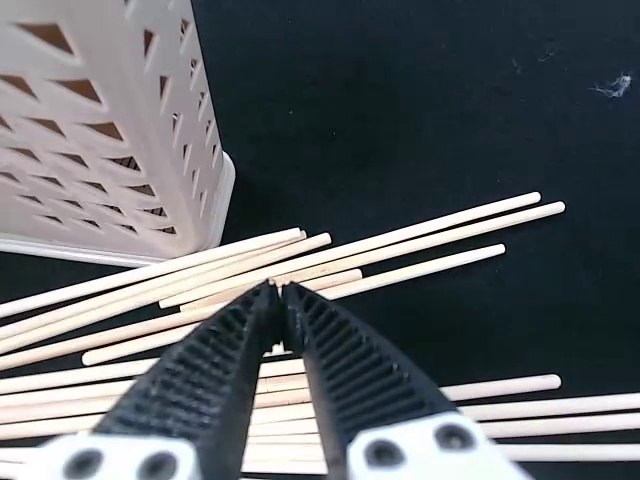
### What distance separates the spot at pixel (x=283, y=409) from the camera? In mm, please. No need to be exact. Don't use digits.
one hundred eighty-one millimetres

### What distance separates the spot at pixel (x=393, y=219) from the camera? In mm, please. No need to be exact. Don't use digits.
two hundred twenty-three millimetres

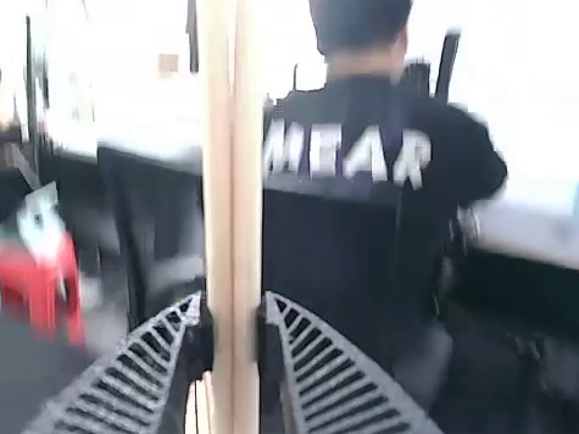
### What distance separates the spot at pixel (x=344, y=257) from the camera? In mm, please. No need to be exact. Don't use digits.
seven hundred forty-five millimetres

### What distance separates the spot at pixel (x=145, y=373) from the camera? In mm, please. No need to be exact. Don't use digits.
ninety-eight millimetres

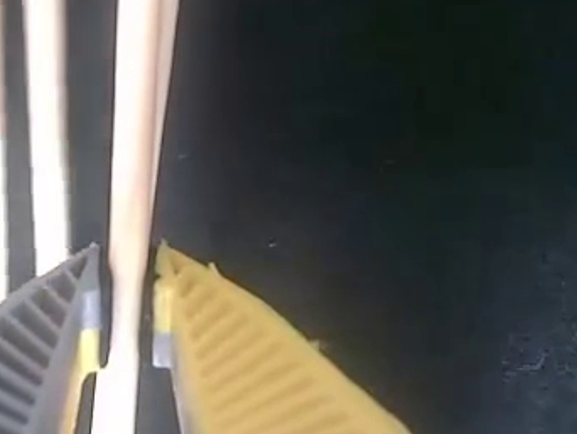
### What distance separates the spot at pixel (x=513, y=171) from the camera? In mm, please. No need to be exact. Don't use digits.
one hundred fifty-four millimetres

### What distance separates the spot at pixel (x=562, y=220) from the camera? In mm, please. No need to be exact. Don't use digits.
one hundred sixty-one millimetres

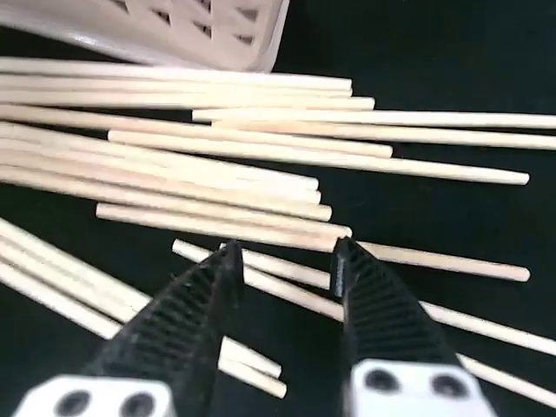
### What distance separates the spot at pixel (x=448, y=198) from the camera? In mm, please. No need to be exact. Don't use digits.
one hundred eighty-four millimetres

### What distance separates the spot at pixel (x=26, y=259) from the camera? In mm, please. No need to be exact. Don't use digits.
one hundred fifty-seven millimetres

